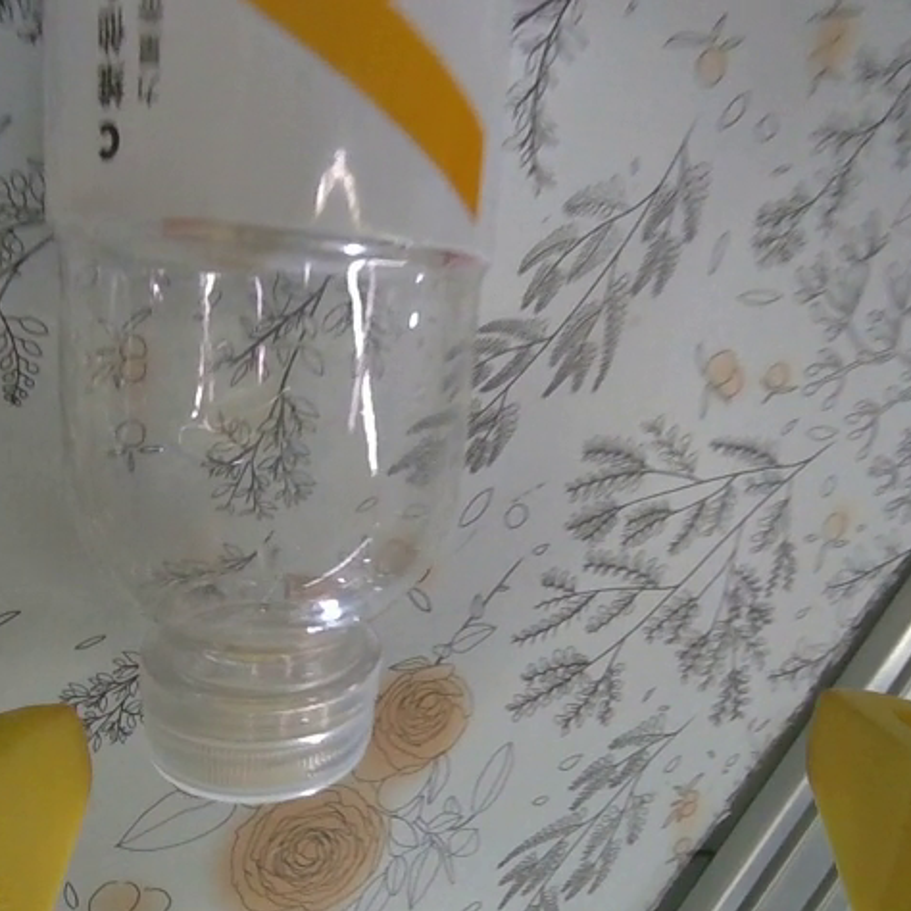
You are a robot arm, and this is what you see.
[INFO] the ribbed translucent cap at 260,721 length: 4 cm
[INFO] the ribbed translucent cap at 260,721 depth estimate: 11 cm
